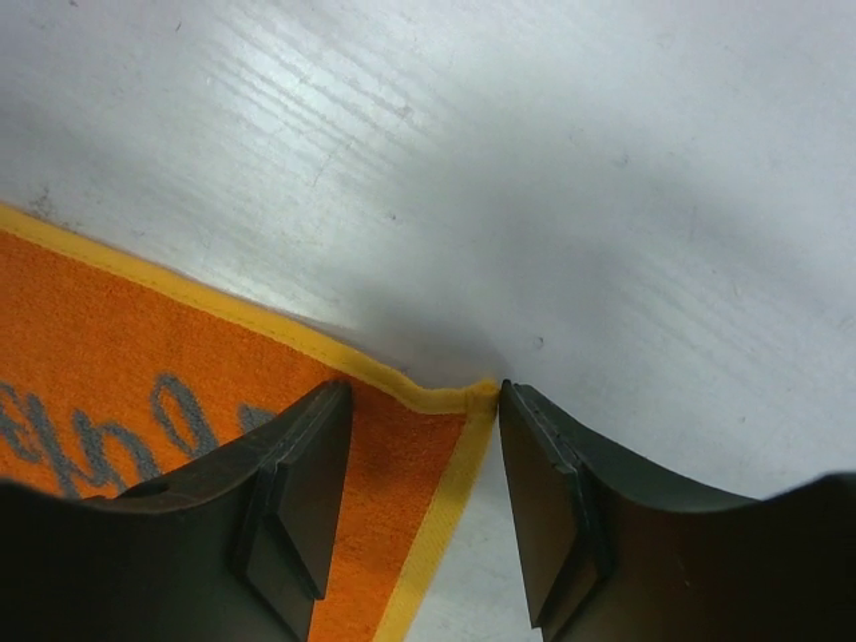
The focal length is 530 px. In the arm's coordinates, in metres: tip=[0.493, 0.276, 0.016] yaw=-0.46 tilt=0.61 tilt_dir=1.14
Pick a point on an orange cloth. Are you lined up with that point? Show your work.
Orange cloth: at (167, 361)
Where the gripper would land if lowered straight down: (415, 377)
Error right in the picture ≈ -0.074 m
Error up in the picture ≈ 0.003 m
Picture right, in the arm's axes = (cos(yaw), sin(yaw)) = (cos(-0.46), sin(-0.46)) = (0.896, -0.444)
Picture up, in the arm's axes = (-sin(yaw), cos(yaw)) = (0.444, 0.896)
Move = error right * picture right + error up * picture up = -0.074 * (0.896, -0.444) + 0.003 * (0.444, 0.896) = (-0.065, 0.036) m
New position = tip + move = (0.493, 0.276) + (-0.065, 0.036) = (0.428, 0.312) m
Distance to move = sqrt((-0.065)^2 + 0.036^2) = 0.074 m
Lined up (within 0.02 m)? 0.074 >= 0.02, so no
